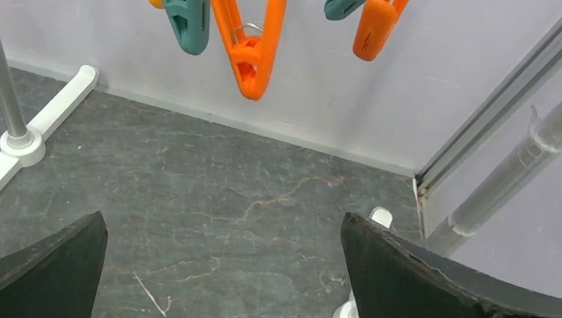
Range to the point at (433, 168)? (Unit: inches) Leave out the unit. 29.7
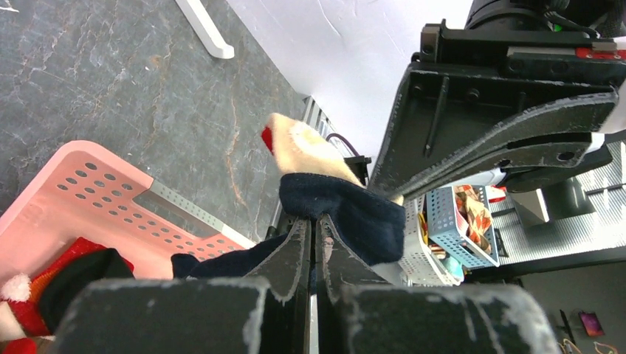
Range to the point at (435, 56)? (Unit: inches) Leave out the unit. 7.1
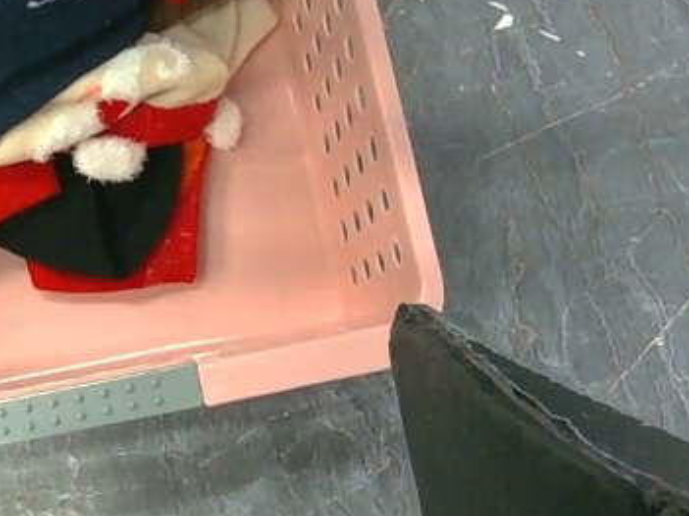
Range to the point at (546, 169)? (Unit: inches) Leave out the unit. 12.8
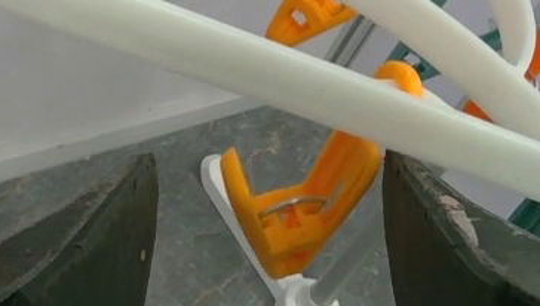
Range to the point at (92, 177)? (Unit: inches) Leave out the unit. 25.1
